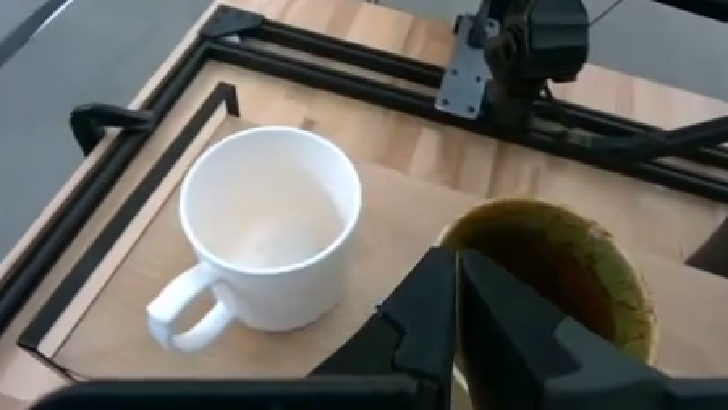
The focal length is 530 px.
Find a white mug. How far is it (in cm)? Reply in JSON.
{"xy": [270, 198], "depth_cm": 25.9}
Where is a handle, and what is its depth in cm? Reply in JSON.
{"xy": [199, 279], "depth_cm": 23.7}
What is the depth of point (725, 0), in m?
0.79
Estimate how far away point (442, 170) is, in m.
0.58
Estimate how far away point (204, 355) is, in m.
0.29
